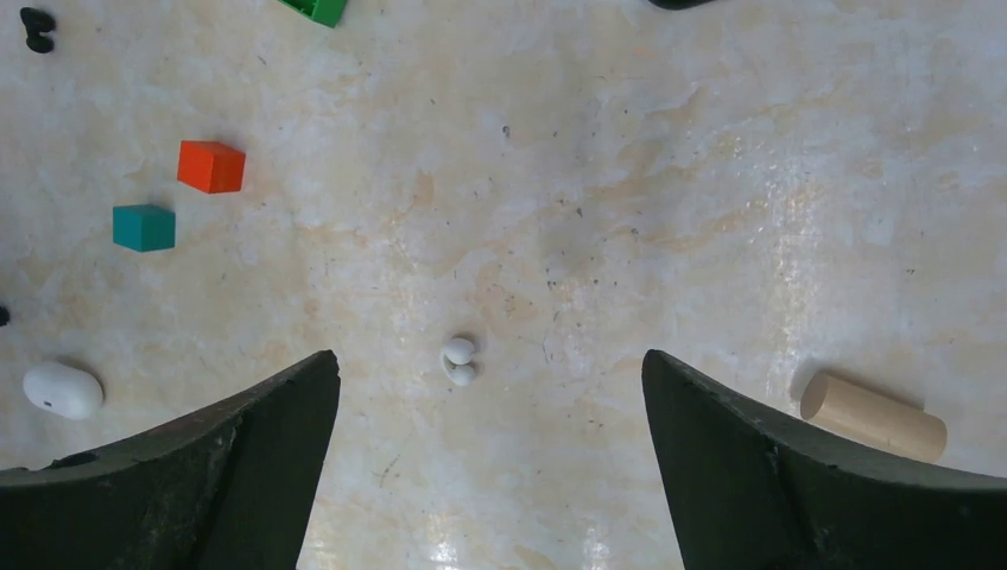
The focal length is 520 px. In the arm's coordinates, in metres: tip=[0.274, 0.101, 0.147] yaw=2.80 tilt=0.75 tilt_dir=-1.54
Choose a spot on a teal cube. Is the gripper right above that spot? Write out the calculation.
Teal cube: pixel (141, 222)
Spot straight below the gripper: (574, 283)
Error right in the image ≈ -0.274 m
Error up in the image ≈ 0.028 m
Image right, in the arm's axes = (cos(yaw), sin(yaw)) = (cos(2.80), sin(2.80)) = (-0.942, 0.335)
Image up, in the arm's axes = (-sin(yaw), cos(yaw)) = (-0.335, -0.942)
Move = error right · image right + error up · image up = -0.274 · (-0.942, 0.335) + 0.028 · (-0.335, -0.942) = (0.249, -0.118) m
Target = tip + move = (0.274, 0.101) + (0.249, -0.118) = (0.523, -0.017) m
Distance to move = √(0.249² + (-0.118)²) = 0.276 m
Lined up (within 0.02 m)? 0.276 ≥ 0.02, so no
